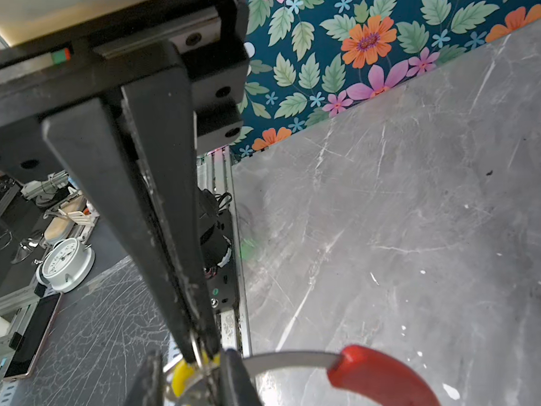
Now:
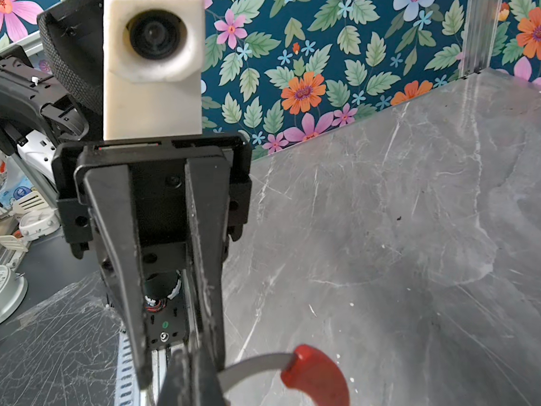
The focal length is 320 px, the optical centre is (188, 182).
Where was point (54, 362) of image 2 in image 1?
[115, 323]
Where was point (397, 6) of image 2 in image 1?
out of view
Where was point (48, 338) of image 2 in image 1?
[110, 303]
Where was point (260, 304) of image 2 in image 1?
[314, 272]
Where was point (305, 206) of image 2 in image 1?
[369, 167]
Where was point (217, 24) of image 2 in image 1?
out of view
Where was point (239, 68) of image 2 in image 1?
[290, 23]
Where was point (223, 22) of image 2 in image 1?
out of view
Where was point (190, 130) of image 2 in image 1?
moved
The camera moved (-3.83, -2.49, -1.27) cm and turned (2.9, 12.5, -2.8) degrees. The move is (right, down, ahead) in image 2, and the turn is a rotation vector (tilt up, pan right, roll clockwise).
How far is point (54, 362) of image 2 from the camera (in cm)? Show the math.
Match in image 1: (115, 323)
Lens distortion: small, but non-square pixels can throw off triangulation
Estimated depth ≈ 52.9 cm
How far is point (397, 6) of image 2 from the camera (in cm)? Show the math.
Match in image 1: out of view, so can't triangulate
Estimated depth ≈ 66.8 cm
